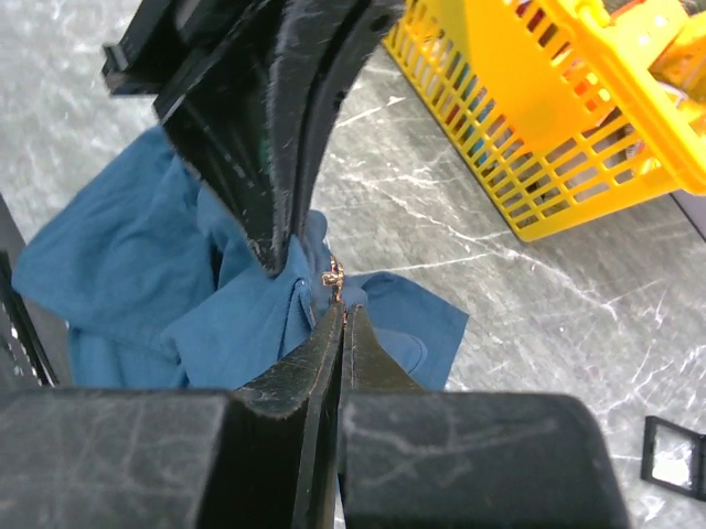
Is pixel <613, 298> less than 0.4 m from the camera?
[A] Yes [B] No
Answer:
[B]
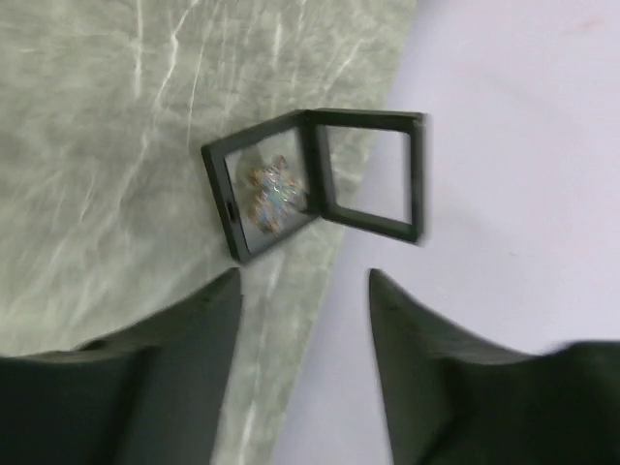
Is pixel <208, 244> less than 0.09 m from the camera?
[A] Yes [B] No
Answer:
[B]
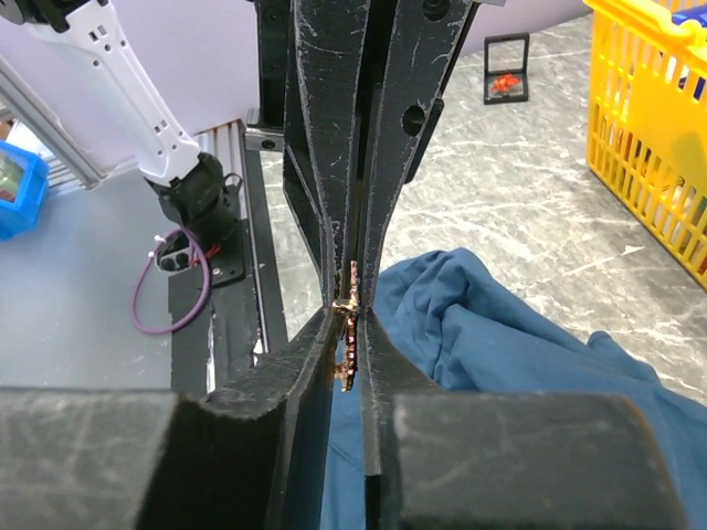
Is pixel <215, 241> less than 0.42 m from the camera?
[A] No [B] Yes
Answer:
[A]
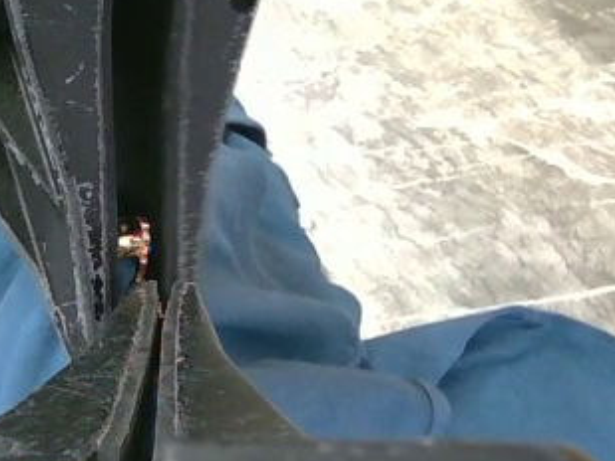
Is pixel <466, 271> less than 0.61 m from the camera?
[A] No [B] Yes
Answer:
[B]
